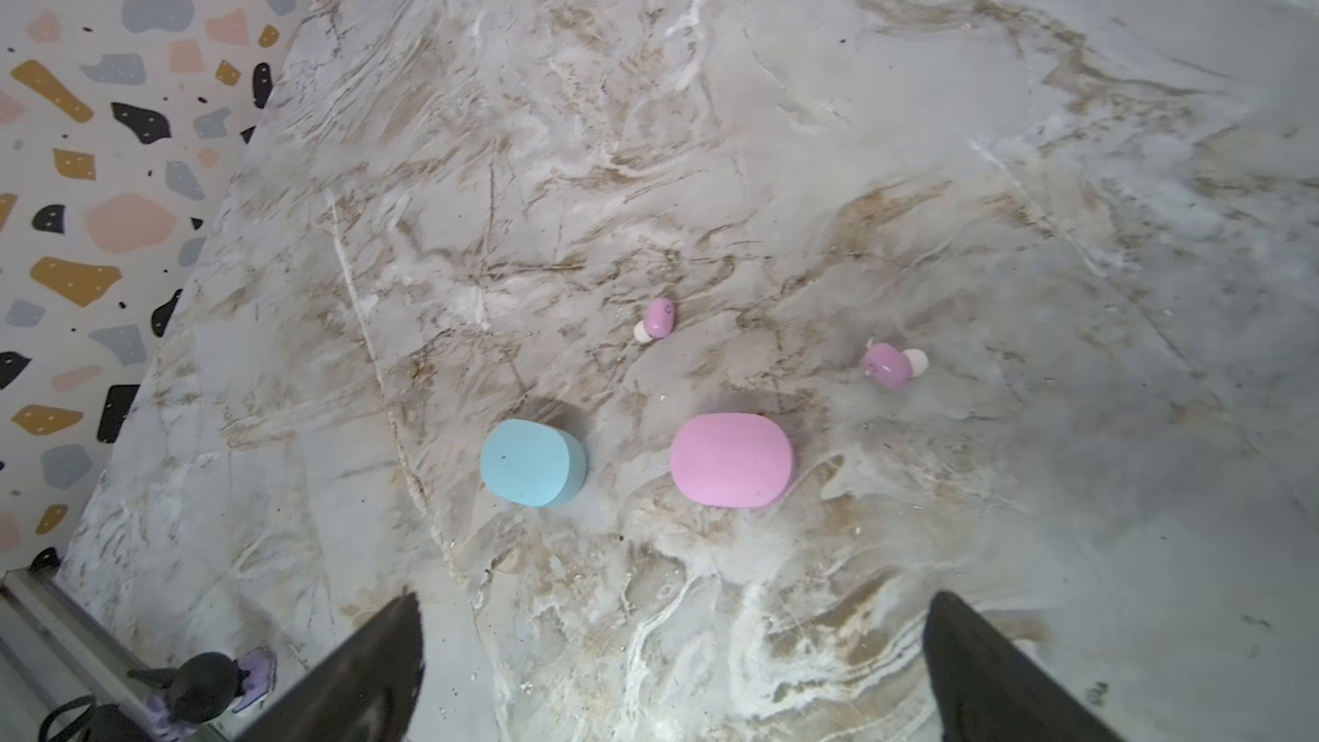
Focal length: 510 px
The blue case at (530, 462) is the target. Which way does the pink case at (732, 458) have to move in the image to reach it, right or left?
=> Left.
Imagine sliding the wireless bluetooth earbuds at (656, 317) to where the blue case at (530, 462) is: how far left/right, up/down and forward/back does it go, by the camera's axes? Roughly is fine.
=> 67mm to the left / 73mm down / 11mm back.
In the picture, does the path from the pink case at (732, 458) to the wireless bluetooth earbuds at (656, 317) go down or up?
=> Up.
